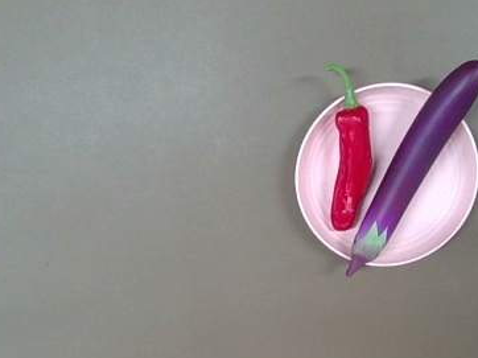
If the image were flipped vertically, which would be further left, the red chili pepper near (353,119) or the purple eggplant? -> the red chili pepper
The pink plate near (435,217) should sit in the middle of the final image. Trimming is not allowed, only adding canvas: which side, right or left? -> right
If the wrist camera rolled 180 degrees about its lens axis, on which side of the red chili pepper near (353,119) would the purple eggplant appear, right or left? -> left
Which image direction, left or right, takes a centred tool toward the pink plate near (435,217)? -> right
